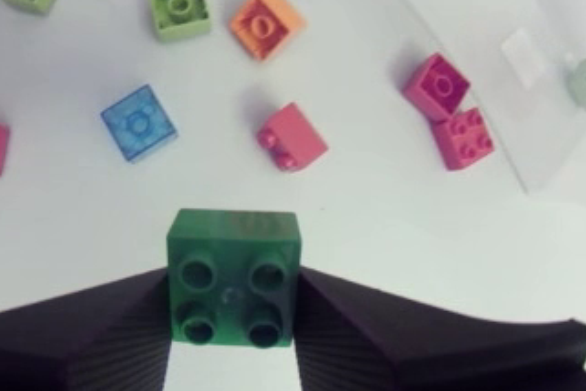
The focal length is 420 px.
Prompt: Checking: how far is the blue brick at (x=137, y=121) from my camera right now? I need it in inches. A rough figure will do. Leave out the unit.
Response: 9

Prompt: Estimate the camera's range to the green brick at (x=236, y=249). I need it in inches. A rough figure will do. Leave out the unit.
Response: 4

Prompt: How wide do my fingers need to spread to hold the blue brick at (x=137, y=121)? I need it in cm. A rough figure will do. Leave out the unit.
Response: 3

